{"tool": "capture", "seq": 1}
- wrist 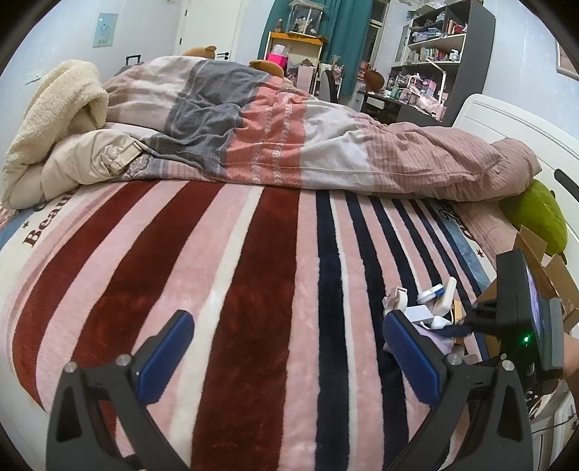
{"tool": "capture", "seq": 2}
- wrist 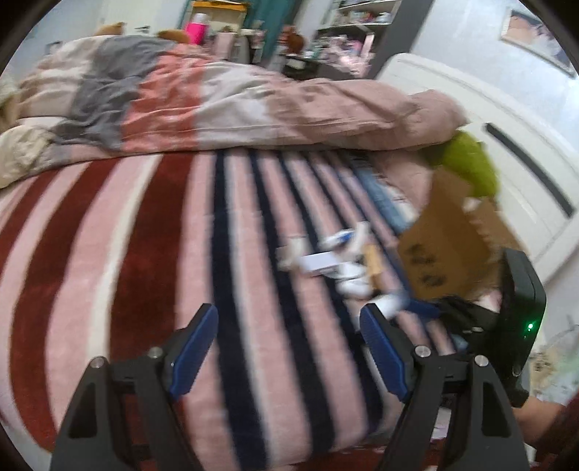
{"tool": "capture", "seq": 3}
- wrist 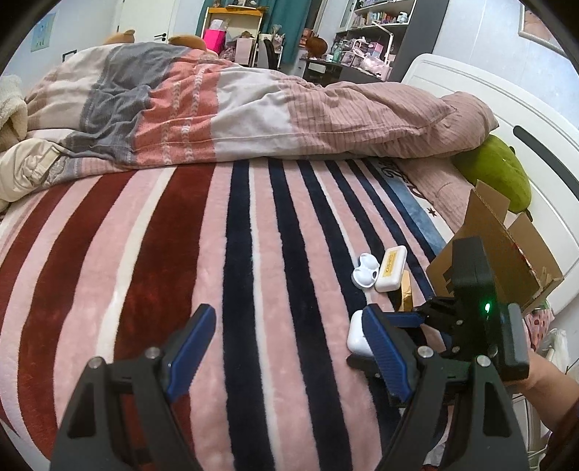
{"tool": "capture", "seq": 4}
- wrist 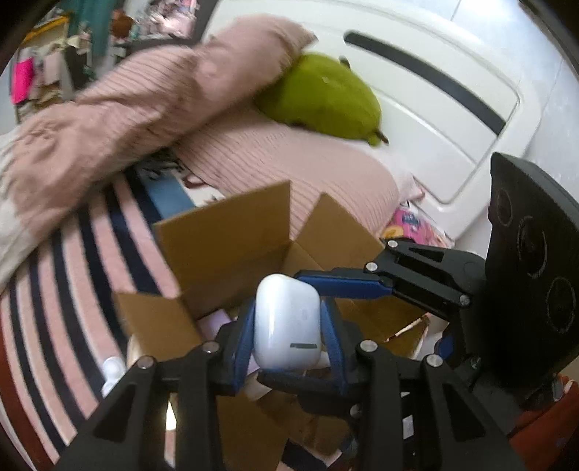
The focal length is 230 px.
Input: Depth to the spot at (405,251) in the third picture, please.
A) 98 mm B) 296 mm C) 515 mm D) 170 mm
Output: B
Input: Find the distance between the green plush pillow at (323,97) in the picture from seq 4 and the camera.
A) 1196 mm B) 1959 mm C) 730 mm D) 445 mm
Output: D
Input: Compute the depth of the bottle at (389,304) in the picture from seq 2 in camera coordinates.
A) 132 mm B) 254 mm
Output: B
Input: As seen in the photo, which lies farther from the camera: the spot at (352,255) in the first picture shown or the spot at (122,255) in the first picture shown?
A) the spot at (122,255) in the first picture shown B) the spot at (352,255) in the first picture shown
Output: B
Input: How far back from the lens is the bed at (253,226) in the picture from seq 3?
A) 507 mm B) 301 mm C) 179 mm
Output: B
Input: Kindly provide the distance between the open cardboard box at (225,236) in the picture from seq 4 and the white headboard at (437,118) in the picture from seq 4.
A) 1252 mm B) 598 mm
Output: B
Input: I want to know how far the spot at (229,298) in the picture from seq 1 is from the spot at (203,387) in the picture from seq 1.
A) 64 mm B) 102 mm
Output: B
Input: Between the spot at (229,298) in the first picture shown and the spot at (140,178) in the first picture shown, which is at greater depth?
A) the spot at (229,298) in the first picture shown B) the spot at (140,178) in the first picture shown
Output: B
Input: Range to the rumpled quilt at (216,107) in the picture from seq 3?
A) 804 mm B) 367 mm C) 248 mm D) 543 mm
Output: B
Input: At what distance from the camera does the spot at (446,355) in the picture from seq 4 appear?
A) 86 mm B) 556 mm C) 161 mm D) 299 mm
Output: A
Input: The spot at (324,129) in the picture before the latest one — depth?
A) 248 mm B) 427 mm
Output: B
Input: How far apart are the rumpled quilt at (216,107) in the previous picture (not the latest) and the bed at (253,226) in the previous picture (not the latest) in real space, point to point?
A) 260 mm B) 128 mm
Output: A
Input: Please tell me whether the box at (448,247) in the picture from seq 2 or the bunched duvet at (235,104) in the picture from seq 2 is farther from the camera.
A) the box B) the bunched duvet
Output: B
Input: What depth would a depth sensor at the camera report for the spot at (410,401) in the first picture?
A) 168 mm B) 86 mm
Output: A
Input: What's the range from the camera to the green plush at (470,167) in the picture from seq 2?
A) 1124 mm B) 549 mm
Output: B
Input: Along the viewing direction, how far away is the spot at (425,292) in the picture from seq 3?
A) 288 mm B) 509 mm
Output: A
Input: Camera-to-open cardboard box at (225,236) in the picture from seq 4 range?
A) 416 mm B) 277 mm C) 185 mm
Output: C
